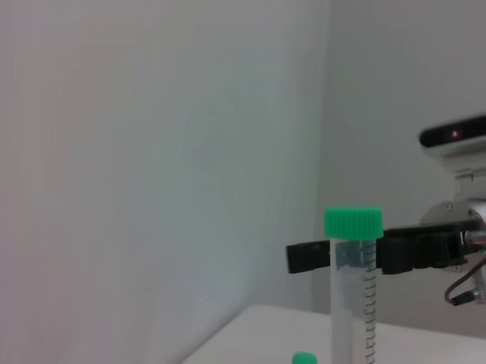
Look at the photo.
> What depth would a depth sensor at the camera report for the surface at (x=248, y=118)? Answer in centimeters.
77.0 cm.
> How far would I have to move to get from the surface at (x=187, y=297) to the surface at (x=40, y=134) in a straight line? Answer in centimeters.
32.6 cm.
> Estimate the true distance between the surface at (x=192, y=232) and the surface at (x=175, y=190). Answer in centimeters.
7.6 cm.
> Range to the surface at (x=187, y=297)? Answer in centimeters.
65.4 cm.
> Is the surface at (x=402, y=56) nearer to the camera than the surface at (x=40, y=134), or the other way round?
The surface at (x=40, y=134).
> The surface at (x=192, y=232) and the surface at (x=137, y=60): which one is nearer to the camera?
The surface at (x=137, y=60).
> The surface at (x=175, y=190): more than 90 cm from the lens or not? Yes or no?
No.
